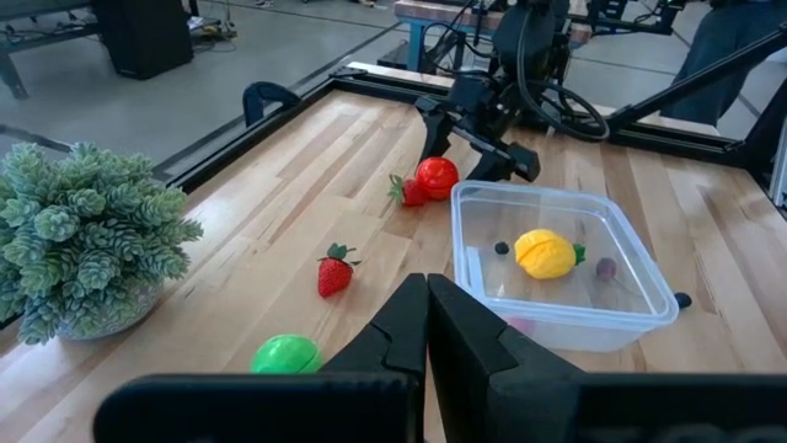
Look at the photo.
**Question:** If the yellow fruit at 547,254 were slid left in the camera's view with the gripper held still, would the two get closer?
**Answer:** yes

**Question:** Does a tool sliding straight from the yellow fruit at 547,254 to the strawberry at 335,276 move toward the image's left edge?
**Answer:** yes

